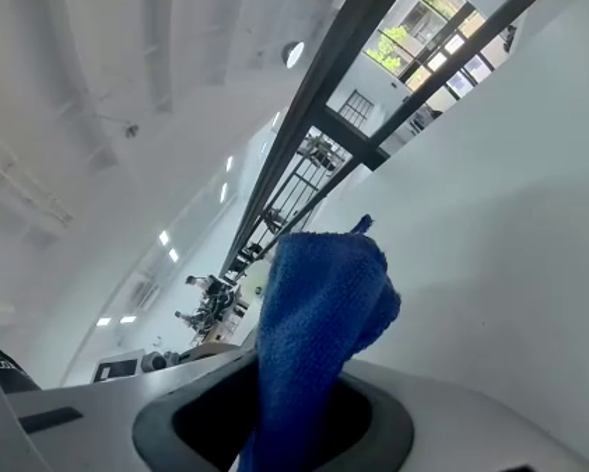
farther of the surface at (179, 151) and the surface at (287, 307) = the surface at (179, 151)
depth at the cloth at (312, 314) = 0.08 m
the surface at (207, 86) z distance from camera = 3.16 m
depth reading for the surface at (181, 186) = 3.50 m
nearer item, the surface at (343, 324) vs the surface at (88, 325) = the surface at (343, 324)
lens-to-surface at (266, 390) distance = 0.07 m
